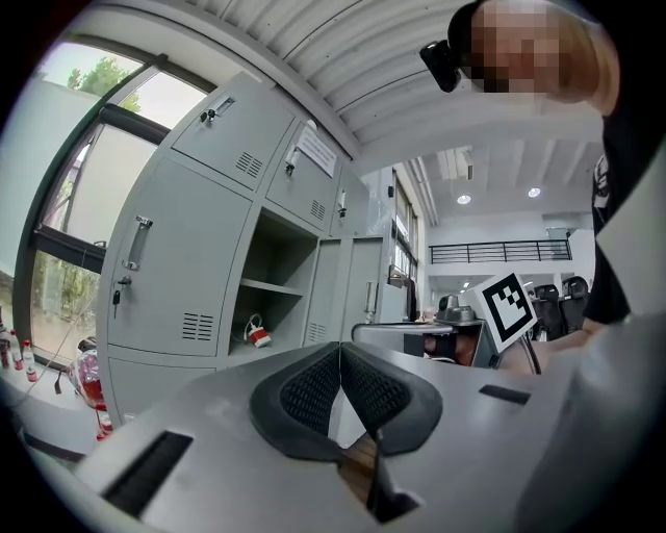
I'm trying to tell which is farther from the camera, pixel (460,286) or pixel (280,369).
Pixel (460,286)

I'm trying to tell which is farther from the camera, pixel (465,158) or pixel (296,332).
Pixel (465,158)

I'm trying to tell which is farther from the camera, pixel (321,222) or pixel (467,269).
Pixel (467,269)

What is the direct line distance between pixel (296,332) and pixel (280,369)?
55 centimetres

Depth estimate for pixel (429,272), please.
625 centimetres

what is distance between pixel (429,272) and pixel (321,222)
702 centimetres

